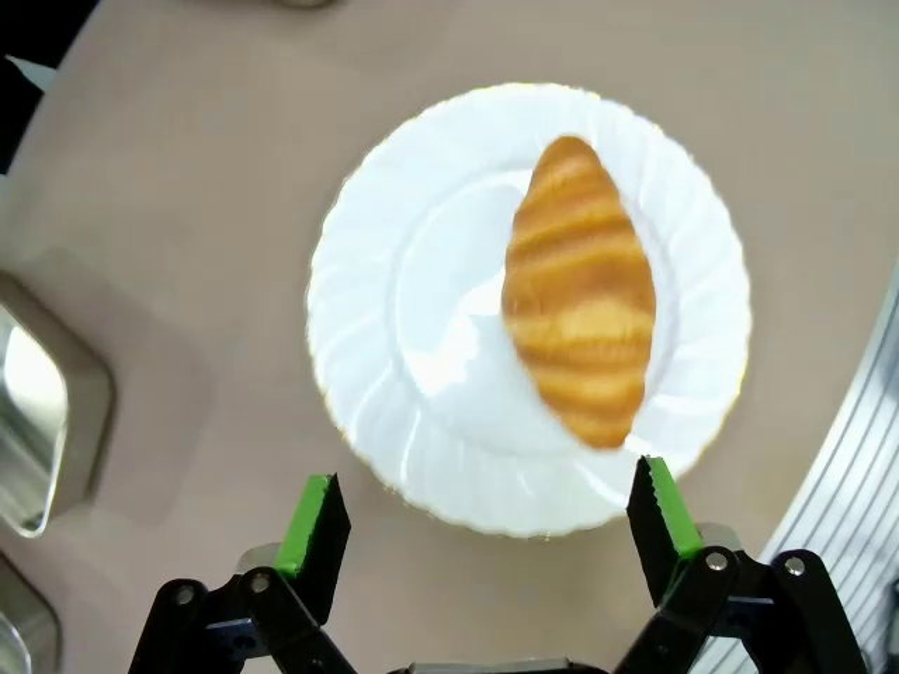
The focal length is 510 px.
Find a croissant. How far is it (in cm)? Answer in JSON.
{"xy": [579, 295], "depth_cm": 20.6}
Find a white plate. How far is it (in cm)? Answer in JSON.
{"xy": [431, 399], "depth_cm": 25.0}
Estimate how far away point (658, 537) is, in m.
0.108
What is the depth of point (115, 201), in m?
0.268
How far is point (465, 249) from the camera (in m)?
0.248
